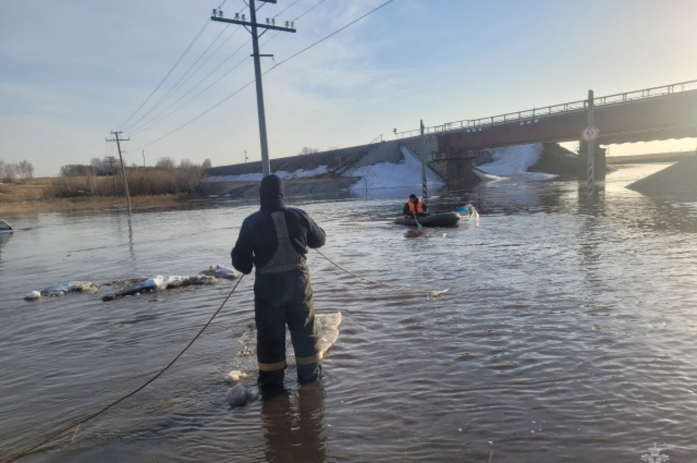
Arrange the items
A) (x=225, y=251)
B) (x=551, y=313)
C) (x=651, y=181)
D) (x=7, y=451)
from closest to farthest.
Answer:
1. (x=7, y=451)
2. (x=551, y=313)
3. (x=225, y=251)
4. (x=651, y=181)

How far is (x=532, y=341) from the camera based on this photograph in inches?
233

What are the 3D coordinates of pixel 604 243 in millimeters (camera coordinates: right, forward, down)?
(7142, 13258, 324)

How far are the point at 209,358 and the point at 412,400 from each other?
9.42ft

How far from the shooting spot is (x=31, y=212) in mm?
58750

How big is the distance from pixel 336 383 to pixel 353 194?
5625 cm

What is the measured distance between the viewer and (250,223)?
488 centimetres

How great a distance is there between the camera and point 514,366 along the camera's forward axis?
17.0ft

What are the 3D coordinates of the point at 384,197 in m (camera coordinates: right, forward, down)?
(3.77, 50.22, -3.62)

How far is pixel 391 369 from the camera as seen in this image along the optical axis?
539cm

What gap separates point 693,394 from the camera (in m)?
4.33

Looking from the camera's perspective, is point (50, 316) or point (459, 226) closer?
point (50, 316)

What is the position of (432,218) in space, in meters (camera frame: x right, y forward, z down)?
(3.49, 19.77, -0.53)

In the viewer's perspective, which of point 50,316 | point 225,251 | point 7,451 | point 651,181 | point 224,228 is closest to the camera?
point 7,451

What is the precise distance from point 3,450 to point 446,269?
8823 mm

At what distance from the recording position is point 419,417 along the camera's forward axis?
13.9ft

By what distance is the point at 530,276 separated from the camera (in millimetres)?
9680

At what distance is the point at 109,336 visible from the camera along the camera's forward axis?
7504 mm

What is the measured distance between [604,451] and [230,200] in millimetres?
69424

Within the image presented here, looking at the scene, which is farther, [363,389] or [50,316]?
[50,316]

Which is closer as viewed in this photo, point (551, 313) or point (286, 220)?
point (286, 220)

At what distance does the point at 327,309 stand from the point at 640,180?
131 feet

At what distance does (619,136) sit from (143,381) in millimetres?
59309
